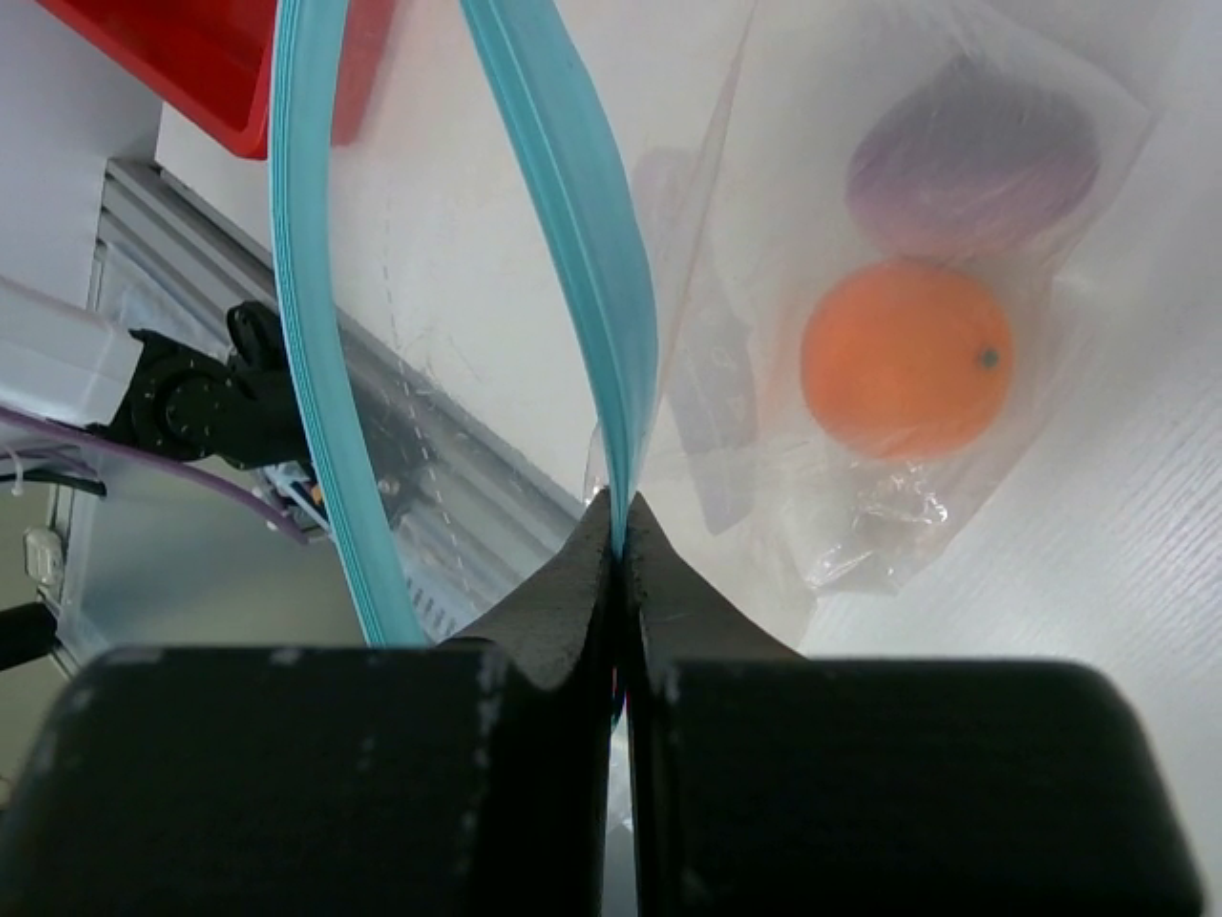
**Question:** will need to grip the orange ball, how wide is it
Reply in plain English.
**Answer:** The orange ball: about 9.0 cm.

